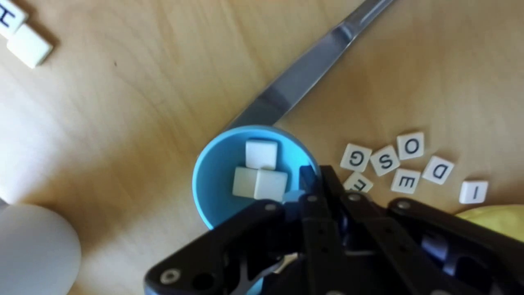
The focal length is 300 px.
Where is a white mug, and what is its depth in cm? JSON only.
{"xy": [36, 249], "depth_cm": 18.6}
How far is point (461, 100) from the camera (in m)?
0.217
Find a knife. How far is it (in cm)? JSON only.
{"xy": [294, 84], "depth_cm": 20.2}
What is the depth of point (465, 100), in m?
0.217
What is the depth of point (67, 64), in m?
0.194
